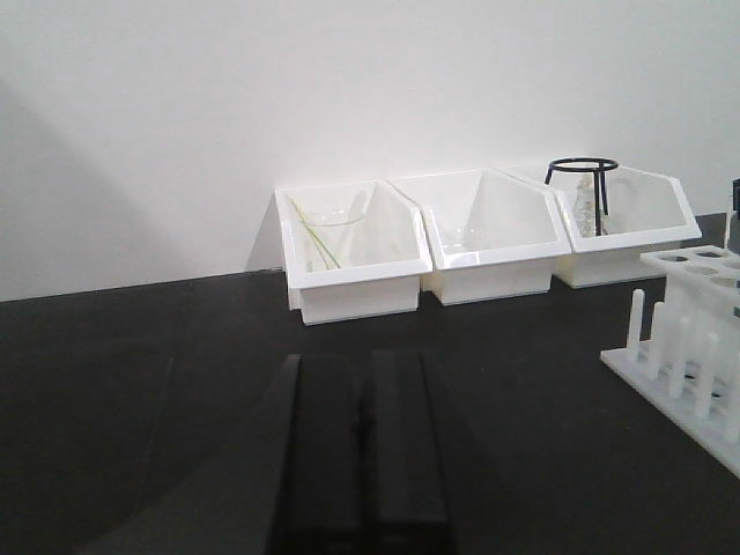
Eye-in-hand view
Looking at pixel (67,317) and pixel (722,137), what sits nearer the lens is pixel (67,317).
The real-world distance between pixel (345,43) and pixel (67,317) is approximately 0.49 metres.
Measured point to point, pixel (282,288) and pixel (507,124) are 0.40 metres apart.
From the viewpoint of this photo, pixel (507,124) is 0.82 metres away.
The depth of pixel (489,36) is 0.78 metres.
